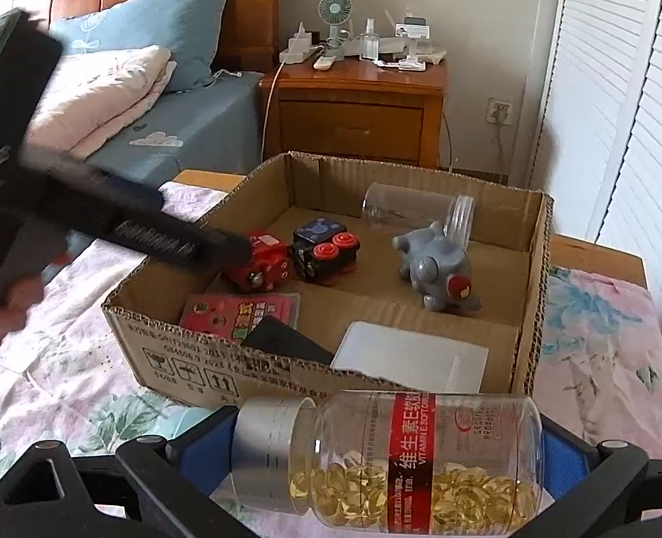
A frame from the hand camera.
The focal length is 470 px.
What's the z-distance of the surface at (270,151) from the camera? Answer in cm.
127.4 cm
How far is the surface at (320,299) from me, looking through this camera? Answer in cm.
34.9 cm
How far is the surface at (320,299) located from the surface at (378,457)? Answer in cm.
24.6 cm
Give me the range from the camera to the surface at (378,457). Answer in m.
0.105 m
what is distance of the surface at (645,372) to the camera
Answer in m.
0.293 m
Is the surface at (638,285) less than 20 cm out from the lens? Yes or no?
no
